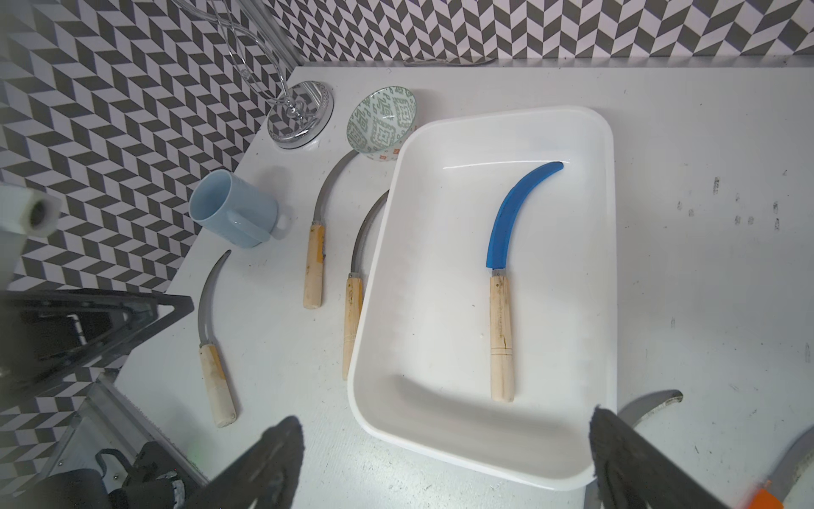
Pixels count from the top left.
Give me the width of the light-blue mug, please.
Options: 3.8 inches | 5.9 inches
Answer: 3.8 inches
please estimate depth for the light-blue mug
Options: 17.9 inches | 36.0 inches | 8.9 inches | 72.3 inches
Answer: 17.9 inches
